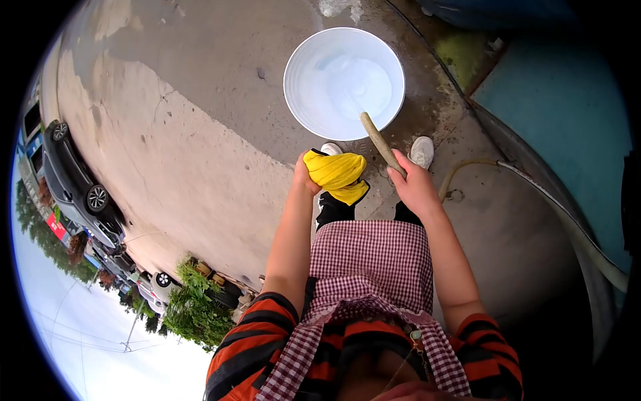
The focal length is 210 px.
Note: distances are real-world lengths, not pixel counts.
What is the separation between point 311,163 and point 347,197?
0.115 meters

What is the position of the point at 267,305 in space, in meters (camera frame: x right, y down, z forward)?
(-0.077, 0.135, 0.243)

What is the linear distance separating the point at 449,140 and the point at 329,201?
0.580 m

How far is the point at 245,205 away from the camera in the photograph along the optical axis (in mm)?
1371

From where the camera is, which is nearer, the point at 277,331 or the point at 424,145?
the point at 277,331

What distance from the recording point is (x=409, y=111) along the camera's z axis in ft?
2.336

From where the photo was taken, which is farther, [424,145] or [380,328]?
[424,145]

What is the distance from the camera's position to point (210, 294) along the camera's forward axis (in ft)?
9.510

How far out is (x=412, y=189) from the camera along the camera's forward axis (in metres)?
0.304

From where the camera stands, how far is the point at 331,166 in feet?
1.392

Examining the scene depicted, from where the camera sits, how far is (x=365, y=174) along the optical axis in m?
0.971

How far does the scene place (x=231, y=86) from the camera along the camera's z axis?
0.846 m

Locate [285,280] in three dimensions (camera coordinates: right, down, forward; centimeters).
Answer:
(-6.6, 12.6, 32.2)

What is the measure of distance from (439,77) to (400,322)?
84.8cm

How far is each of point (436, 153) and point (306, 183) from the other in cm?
65.6

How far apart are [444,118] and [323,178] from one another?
2.076 feet

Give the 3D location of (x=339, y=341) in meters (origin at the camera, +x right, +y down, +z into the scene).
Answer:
(0.018, 0.165, 0.207)

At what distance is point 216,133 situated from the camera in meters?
1.046

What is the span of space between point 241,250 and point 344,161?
5.781ft

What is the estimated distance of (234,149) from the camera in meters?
1.091
